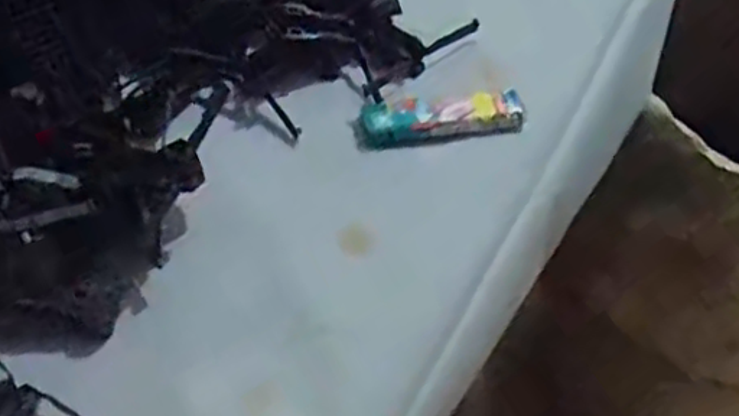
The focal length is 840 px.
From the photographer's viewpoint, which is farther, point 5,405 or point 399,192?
point 399,192

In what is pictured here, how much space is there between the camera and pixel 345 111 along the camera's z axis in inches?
16.68

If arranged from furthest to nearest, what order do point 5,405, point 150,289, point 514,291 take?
point 514,291 → point 150,289 → point 5,405

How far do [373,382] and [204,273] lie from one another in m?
0.088

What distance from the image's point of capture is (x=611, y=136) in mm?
460

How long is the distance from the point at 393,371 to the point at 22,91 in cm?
20.1

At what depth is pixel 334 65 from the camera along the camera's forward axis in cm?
43.9

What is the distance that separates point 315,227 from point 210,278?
0.052 meters

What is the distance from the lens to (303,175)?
0.399 meters

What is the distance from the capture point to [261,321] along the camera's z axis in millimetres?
356

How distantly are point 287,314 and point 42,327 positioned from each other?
3.84 inches

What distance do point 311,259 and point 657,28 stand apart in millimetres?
278

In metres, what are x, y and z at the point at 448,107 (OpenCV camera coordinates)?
(0.039, -0.049, 0.412)

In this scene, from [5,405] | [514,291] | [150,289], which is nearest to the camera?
[5,405]

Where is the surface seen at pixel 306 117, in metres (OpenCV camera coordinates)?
(-0.031, -0.045, 0.422)

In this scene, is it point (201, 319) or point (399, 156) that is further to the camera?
point (399, 156)

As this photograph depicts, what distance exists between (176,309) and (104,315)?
2.9 cm

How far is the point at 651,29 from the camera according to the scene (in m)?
0.503

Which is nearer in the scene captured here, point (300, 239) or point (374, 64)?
point (300, 239)

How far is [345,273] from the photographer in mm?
366

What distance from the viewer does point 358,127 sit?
0.415m

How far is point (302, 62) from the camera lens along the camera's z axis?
1.438 feet

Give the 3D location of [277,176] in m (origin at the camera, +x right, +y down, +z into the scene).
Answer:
(-0.043, -0.015, 0.398)
